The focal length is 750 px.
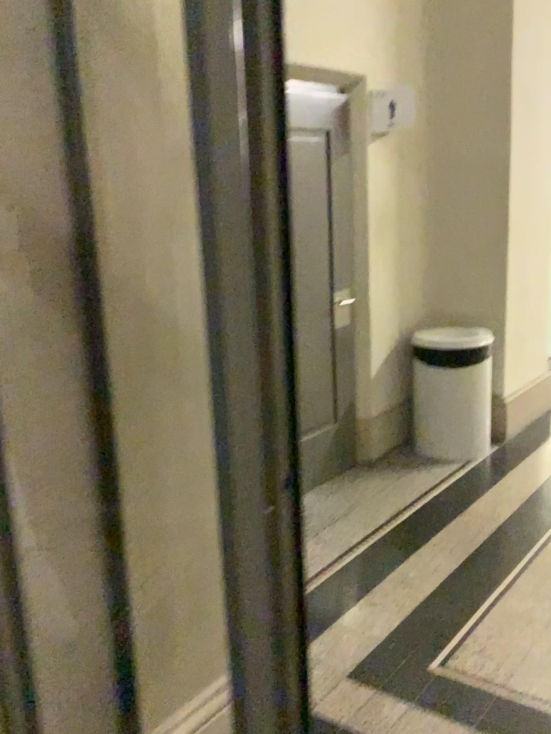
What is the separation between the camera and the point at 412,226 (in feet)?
15.5

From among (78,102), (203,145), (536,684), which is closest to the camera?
(203,145)

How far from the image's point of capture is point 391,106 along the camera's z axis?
4.30m

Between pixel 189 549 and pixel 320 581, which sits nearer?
pixel 189 549

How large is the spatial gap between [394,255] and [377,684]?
2.69 m

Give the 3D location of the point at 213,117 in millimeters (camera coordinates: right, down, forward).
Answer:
(-91, -367, 1099)

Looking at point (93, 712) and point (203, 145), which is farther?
point (93, 712)

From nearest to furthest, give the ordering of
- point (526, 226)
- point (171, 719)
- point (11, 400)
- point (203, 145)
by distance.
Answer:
point (203, 145) < point (11, 400) < point (171, 719) < point (526, 226)

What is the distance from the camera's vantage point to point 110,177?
1.66 metres

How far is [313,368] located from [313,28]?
1705 mm

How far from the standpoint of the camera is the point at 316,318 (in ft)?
13.3

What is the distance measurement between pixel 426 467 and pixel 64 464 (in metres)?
3.20

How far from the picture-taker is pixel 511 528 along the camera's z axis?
360 centimetres

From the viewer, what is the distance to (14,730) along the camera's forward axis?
117 cm

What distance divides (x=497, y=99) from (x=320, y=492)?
245cm

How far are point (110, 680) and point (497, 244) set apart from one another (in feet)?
11.8

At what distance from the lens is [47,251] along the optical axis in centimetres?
147

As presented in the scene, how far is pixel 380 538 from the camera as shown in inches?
140

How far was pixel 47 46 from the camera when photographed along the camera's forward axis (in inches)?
57.0

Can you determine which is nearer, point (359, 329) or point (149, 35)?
point (149, 35)

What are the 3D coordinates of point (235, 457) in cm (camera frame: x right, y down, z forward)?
(-6, 14, 120)

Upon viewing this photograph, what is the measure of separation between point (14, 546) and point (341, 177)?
10.0 ft

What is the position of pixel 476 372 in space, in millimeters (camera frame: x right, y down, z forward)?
(1160, 30, 4386)
